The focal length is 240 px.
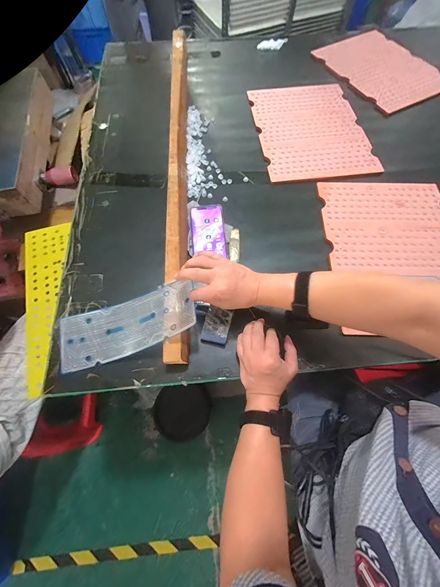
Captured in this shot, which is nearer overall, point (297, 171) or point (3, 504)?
point (297, 171)

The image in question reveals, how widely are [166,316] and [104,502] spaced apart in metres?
1.04

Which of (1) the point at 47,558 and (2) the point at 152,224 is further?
(1) the point at 47,558

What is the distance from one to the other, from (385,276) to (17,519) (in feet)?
5.42

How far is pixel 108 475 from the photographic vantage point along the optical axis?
101.4 cm

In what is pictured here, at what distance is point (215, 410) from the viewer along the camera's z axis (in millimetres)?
1085

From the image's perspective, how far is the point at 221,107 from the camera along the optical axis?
0.74 metres

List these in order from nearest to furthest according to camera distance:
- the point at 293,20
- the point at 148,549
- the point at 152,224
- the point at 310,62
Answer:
the point at 152,224 < the point at 310,62 < the point at 148,549 < the point at 293,20

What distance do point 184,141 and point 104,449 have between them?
125.1 cm

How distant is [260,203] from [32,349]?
583 mm

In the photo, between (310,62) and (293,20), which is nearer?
(310,62)

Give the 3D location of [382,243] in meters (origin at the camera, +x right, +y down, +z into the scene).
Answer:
(0.358, -0.109, 0.528)

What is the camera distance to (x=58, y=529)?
1.01 meters

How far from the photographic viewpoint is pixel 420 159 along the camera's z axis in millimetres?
655

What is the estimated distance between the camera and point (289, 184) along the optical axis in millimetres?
595

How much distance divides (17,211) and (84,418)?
0.85 meters

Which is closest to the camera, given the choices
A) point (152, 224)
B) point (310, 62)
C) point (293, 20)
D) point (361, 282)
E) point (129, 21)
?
point (361, 282)

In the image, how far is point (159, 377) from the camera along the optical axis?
1.430ft

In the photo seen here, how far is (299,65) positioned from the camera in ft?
2.62

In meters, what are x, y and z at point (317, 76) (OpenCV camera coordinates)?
(0.314, -0.700, 0.774)

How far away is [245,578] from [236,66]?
120.2cm

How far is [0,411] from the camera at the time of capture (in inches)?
23.55

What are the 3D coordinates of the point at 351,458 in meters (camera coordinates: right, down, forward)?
(0.194, 0.243, 0.353)
